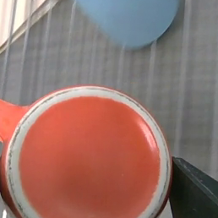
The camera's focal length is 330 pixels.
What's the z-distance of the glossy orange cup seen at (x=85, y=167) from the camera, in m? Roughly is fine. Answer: 0.11 meters
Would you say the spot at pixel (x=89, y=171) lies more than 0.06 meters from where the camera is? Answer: yep
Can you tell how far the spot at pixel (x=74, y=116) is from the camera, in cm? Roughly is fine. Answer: 12 centimeters
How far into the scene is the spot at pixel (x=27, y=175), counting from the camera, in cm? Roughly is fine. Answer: 11 centimeters
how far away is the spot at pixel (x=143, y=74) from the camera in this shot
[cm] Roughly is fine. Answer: 34 centimeters
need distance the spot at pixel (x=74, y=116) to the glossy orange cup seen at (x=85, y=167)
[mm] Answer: 18 millimeters
